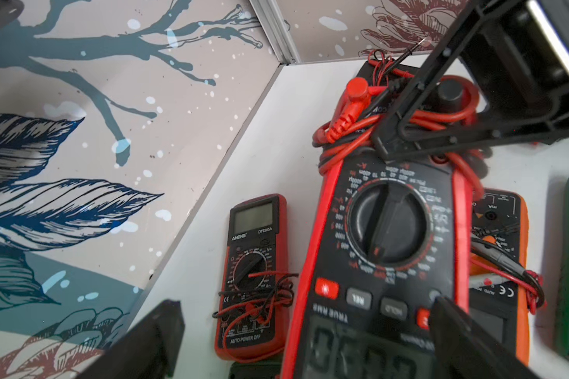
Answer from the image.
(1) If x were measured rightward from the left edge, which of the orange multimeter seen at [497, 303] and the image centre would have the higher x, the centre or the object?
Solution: the object
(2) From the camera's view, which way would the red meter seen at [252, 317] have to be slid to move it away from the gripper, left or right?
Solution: left
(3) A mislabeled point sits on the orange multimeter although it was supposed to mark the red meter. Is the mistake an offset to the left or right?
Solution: right
